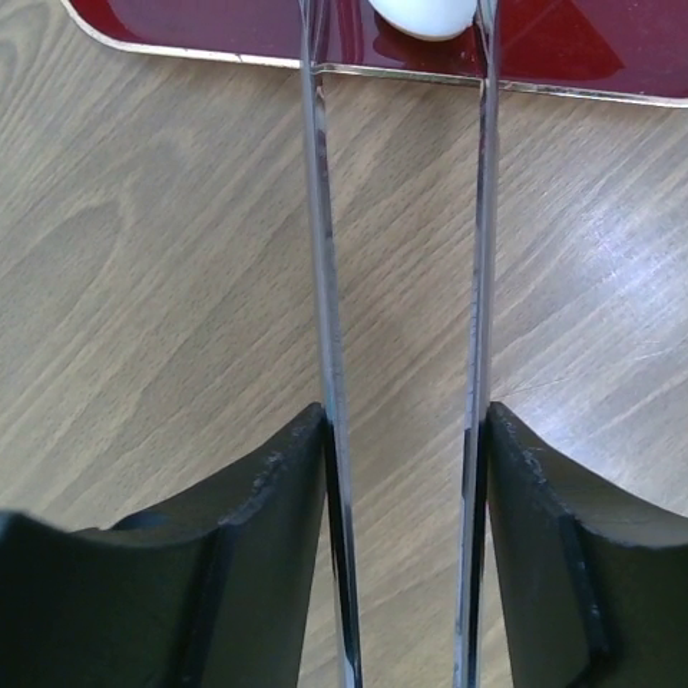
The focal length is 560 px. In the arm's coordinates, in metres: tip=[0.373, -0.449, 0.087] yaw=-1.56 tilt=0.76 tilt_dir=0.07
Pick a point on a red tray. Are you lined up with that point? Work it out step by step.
Red tray: pixel (680, 53)
Where the gripper would land if it went straight down: (417, 366)
Error right in the image ≈ 0.093 m
Error up in the image ≈ 0.111 m
Image right, in the arm's axes = (cos(yaw), sin(yaw)) = (cos(-1.56), sin(-1.56)) = (0.011, -1.000)
Image up, in the arm's axes = (-sin(yaw), cos(yaw)) = (1.000, 0.011)
Move = error right × image right + error up × image up = 0.093 × (0.011, -1.000) + 0.111 × (1.000, 0.011) = (0.112, -0.092) m
New position = tip + move = (0.373, -0.449) + (0.112, -0.092) = (0.485, -0.541) m
Length of the move = √(0.112² + (-0.092)²) = 0.145 m
Lined up (within 0.02 m)? 0.145 ≥ 0.02, so no
